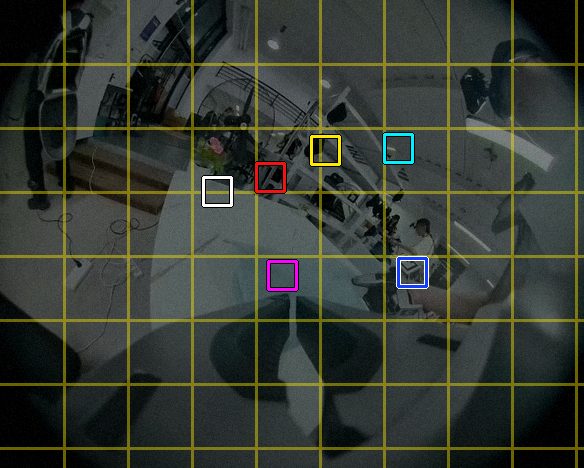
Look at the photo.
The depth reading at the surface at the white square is 0.45 meters.
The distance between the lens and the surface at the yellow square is 1.77 meters.
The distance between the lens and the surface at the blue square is 0.28 meters.
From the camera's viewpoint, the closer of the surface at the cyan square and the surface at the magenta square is the surface at the magenta square.
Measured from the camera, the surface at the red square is 1.82 meters away.
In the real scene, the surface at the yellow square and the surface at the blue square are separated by 1.95 meters, point to point.
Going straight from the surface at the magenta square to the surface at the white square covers 0.37 meters.
